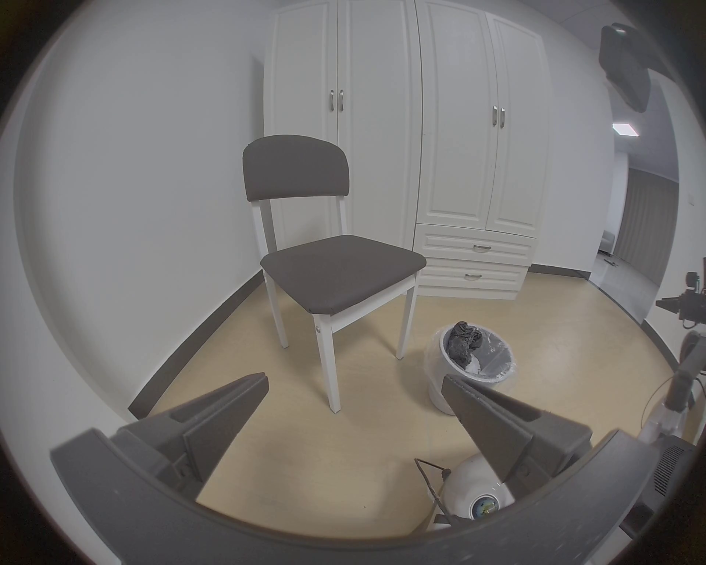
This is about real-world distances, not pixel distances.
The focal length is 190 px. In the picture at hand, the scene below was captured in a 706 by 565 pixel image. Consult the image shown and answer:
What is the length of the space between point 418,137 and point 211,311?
4.372 ft

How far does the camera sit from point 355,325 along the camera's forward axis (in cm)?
93.2

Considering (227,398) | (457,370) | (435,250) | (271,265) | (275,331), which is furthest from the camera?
(435,250)

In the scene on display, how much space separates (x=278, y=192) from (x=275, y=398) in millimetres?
683

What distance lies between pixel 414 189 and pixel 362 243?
0.477 meters

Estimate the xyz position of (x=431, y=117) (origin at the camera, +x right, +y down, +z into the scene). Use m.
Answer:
(0.367, -0.775, 0.675)

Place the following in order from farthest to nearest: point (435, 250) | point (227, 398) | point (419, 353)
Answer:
point (435, 250) > point (419, 353) > point (227, 398)

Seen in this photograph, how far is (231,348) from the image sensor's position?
762 mm

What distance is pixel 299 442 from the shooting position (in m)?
0.448

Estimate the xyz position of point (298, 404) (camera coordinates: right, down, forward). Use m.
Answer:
(-0.181, 0.407, 0.562)

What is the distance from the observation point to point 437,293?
113.1 centimetres

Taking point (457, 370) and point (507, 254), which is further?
point (507, 254)

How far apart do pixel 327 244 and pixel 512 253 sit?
3.507 ft

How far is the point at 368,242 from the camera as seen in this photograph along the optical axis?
0.652 meters

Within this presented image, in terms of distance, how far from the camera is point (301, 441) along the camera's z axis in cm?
45.3

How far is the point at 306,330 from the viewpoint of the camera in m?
0.890

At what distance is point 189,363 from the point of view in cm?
65.0

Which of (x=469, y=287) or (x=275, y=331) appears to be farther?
(x=469, y=287)

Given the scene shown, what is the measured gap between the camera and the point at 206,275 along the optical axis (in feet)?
2.643

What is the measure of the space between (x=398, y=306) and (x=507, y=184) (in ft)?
2.986

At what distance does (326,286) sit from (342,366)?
46.1 cm

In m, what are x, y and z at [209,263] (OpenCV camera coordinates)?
(-0.722, -0.098, 0.816)
